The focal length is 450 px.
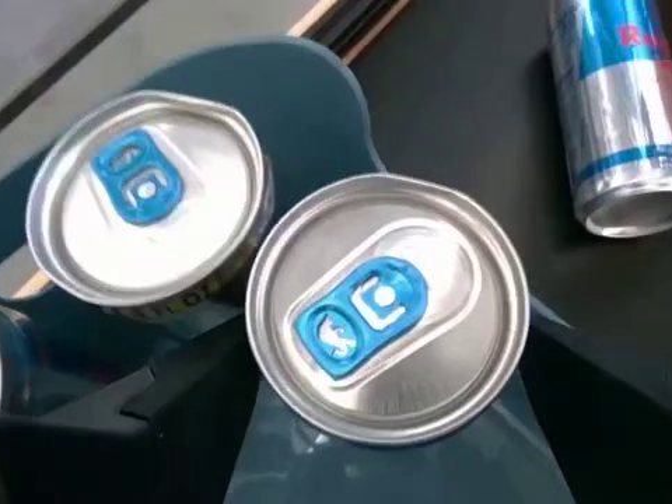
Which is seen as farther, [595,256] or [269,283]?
[595,256]

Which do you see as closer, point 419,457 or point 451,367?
point 451,367

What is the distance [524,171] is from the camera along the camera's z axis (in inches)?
9.58

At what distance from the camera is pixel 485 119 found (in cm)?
25.9

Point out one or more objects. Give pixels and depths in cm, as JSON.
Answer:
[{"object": "round silver can tops", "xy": [384, 315], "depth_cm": 8.1}]

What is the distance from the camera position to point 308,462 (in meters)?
0.197

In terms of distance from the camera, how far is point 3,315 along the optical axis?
0.092 m

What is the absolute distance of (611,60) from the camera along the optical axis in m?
0.207

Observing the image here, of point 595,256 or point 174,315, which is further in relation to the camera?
point 595,256

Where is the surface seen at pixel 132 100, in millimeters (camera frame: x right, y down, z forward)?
(-46, -35, 105)

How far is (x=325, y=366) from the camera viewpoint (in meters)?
0.079

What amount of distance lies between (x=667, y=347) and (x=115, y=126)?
0.237 metres

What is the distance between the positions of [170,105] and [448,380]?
8.5 centimetres

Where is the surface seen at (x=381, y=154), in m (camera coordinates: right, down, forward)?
(0.026, -0.055, 0.256)

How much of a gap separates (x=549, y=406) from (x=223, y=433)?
64 mm

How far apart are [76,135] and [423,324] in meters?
0.087

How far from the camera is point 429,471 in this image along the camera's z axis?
0.621ft

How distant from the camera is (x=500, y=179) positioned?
0.243m
